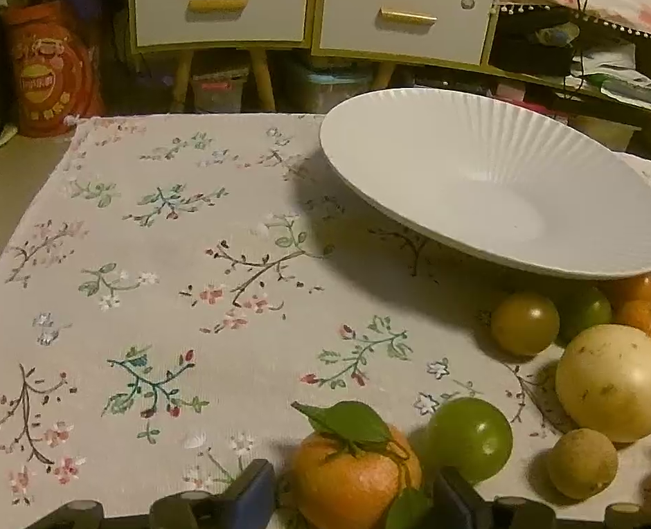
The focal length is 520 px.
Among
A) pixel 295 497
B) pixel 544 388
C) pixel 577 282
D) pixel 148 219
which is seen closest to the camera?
pixel 295 497

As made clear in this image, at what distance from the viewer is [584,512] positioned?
152 millimetres

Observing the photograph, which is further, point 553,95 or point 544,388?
point 553,95

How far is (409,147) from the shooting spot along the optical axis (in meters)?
0.325

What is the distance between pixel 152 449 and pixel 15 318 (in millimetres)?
100

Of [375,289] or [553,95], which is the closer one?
[375,289]

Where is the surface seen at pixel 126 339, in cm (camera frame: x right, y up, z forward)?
(-8.2, -2.8, 19.9)

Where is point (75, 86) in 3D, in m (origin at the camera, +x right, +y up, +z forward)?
(-0.608, 0.461, 1.113)

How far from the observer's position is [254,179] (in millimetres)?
303

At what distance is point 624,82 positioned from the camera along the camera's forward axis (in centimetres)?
107.9

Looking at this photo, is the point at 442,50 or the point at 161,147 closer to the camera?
the point at 161,147

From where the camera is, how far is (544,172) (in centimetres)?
32.8

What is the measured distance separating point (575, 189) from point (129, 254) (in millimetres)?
273

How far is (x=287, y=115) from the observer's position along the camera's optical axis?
395 mm

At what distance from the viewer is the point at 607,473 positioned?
14.8cm

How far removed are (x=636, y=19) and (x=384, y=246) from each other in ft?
3.969

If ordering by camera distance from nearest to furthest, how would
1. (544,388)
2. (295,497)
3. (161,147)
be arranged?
(295,497) → (544,388) → (161,147)

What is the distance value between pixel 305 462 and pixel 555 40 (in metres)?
1.184

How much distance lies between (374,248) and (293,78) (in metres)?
1.030

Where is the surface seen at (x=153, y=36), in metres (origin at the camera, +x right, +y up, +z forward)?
(-0.375, 0.514, 1.014)

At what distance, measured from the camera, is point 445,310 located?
0.235 meters

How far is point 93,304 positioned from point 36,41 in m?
1.120

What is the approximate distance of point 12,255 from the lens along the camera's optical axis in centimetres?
23.9
